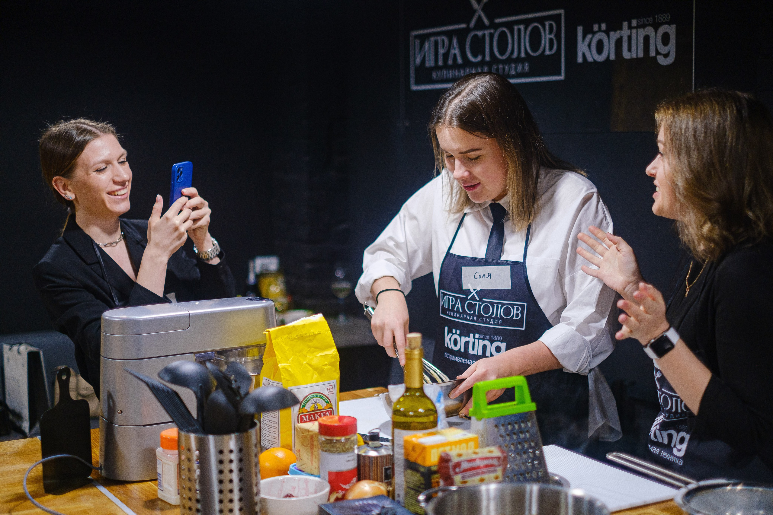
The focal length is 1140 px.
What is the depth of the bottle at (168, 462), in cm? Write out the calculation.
Edge pixels: (167, 429), (169, 502)
Physical span ≈ 13.1 cm
Apparent span = √((169 - 167)² + (502 - 429)²) = 73 px
Depth = focal length · physical span / apparent span = 1140 · 13.1 / 73 = 204.6 cm
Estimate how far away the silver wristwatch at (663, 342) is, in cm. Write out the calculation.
Edge pixels: (647, 355), (677, 332)
Physical span ≈ 7.0 cm
Apparent span = √((677 - 647)² + (355 - 332)²) = 38 px
Depth = focal length · physical span / apparent span = 1140 · 7.0 / 38 = 210.0 cm
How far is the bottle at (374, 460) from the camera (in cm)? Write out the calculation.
Edge pixels: (375, 428), (375, 480)
Physical span ≈ 9.5 cm
Apparent span = 480 - 428 = 52 px
Depth = focal length · physical span / apparent span = 1140 · 9.5 / 52 = 208.3 cm
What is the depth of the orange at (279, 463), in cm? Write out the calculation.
Edge pixels: (258, 462), (295, 462)
Physical span ≈ 6.6 cm
Apparent span = 295 - 258 = 37 px
Depth = focal length · physical span / apparent span = 1140 · 6.6 / 37 = 203.4 cm
